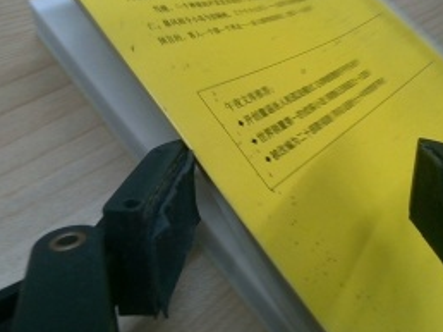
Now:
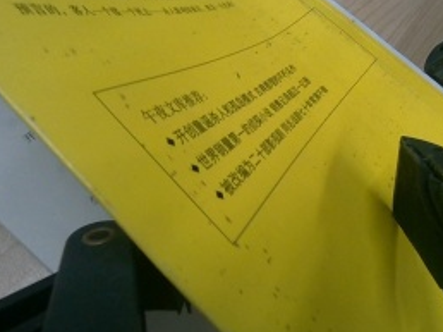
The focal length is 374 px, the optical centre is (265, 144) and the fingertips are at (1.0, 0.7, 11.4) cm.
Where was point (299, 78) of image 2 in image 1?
[359, 71]
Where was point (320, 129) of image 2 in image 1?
[368, 115]
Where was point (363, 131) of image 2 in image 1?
[410, 119]
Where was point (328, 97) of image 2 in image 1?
[384, 88]
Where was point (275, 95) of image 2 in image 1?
[333, 86]
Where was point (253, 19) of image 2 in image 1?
[326, 21]
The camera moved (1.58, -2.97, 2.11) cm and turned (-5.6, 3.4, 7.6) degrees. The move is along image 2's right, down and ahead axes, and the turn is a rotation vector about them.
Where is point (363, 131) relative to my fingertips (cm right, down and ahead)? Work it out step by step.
Match in image 1: (410, 119)
Lens distortion: small
With the camera's turn undone = (410, 119) rotated by (5.6, -3.4, -7.6) degrees = (380, 65)
Parallax in y = 65 - 131 = -66 px
Pixels from centre = 65 - 144 = -79 px
Depth = (focal length * move down - pixels from centre * move ahead) / parallax = (374 * (-2.97) - (-79) * 2.11) / (-66) = (-1110.78 - (-166.69)) / (-66) = -944.09 / (-66) = 14.3 cm
Right of the camera = (x - centre x) * depth / focal length = (363 - 265) * 14.3 / 374 = 3.7 cm
Down from the camera = (y - centre y) * depth / focal length = (131 - 144) * 14.3 / 374 = -0.5 cm
Offset = (right, down, depth) - fingertips = (3.7, -0.5, 14.3) - (1.0, 0.7, 11.4) = (2.7, -1.2, 2.9) cm
Between the fingers? no
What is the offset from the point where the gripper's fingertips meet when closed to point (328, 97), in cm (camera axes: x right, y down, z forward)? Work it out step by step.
Match in image 1: (384, 88)
Lens distortion: small
With the camera's turn undone = (384, 88) rotated by (5.6, -3.4, -7.6) degrees = (351, 37)
Parallax in y = 37 - 97 = -60 px
Pixels from centre = 37 - 144 = -107 px
Depth = (focal length * move down - pixels from centre * move ahead) / parallax = (374 * (-2.97) - (-107) * 2.11) / (-60) = (-1110.78 - (-225.77)) / (-60) = -885.01 / (-60) = 14.8 cm
Right of the camera = (x - centre x) * depth / focal length = (328 - 265) * 14.8 / 374 = 2.5 cm
Down from the camera = (y - centre y) * depth / focal length = (97 - 144) * 14.8 / 374 = -1.9 cm
Offset = (right, down, depth) - fingertips = (2.5, -1.9, 14.8) - (1.0, 0.7, 11.4) = (1.5, -2.6, 3.4) cm
Between the fingers? no
